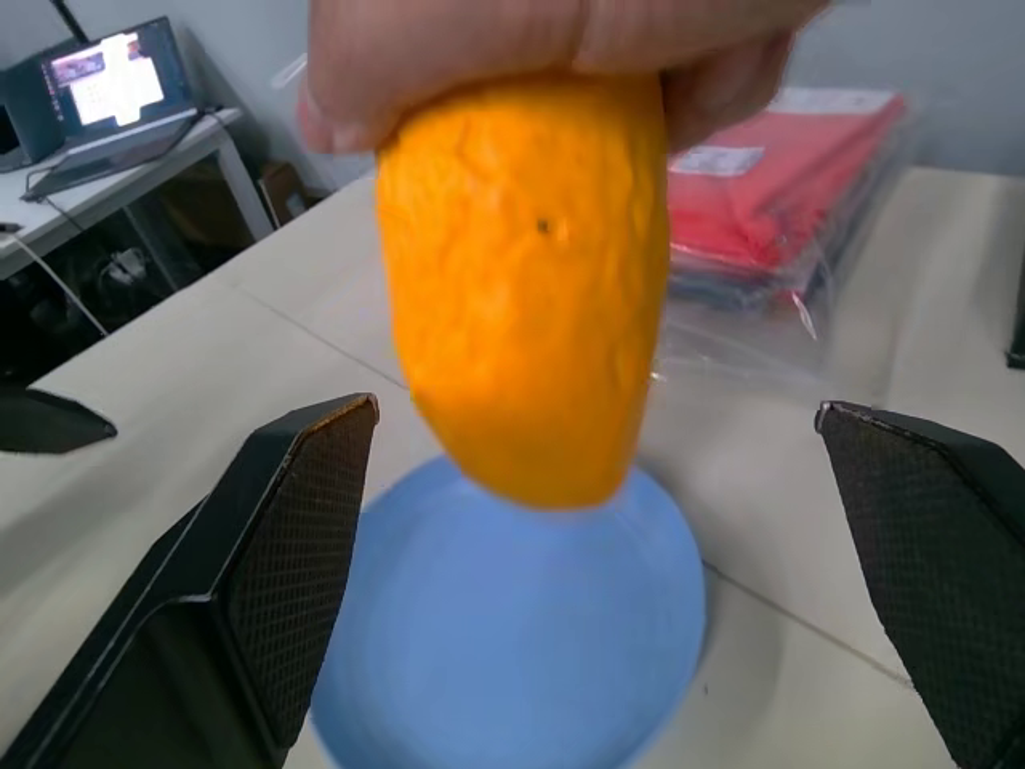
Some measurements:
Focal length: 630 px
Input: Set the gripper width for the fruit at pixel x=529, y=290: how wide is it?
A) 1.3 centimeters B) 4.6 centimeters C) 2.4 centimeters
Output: B
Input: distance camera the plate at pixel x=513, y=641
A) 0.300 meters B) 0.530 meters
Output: A
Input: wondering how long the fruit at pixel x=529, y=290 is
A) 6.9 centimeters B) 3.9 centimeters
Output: A
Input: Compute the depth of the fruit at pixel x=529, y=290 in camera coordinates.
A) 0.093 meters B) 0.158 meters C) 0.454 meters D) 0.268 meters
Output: A
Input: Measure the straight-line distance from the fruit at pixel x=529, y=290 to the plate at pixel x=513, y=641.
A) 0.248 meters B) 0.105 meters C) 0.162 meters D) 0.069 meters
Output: A
